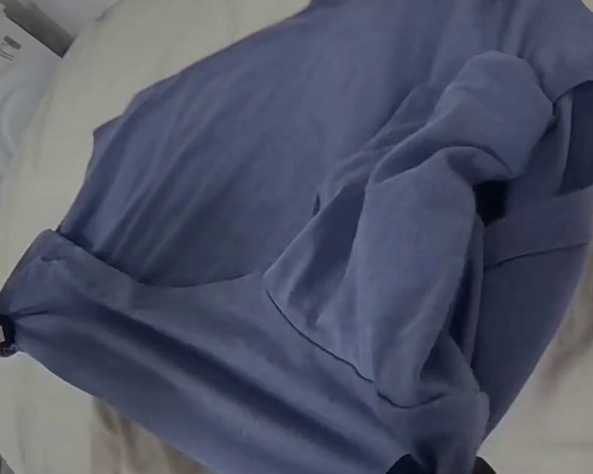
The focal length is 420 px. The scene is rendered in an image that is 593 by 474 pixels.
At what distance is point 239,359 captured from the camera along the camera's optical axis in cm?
25.0

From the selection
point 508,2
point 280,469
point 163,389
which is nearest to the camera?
point 280,469

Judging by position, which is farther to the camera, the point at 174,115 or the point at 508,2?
the point at 174,115

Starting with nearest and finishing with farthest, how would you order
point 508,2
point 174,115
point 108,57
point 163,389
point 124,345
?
1. point 508,2
2. point 163,389
3. point 124,345
4. point 174,115
5. point 108,57

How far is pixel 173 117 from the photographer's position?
440 millimetres

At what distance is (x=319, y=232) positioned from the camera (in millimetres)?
223

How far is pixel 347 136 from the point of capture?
0.28 metres

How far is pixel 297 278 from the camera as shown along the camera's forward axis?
0.23m

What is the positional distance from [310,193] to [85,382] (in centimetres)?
26.2

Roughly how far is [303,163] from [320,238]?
3.62 inches

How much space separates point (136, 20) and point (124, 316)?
0.72 m

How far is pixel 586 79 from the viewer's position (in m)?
0.17

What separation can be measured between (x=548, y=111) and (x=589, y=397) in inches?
5.68

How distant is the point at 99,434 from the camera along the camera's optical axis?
37.4 cm

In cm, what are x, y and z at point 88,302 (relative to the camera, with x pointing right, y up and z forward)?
(-19.8, -5.3, 36.7)

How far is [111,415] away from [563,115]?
0.43 meters

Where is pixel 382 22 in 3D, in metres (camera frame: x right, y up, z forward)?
(0.056, 0.172, 0.303)

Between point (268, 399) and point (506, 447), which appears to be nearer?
point (506, 447)

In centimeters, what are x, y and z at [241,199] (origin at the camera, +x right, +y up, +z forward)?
(-4.3, 2.8, 32.3)

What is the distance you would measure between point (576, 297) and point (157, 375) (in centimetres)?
28.1

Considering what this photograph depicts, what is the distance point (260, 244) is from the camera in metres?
0.30

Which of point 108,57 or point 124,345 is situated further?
point 108,57

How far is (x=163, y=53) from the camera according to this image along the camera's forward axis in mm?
587
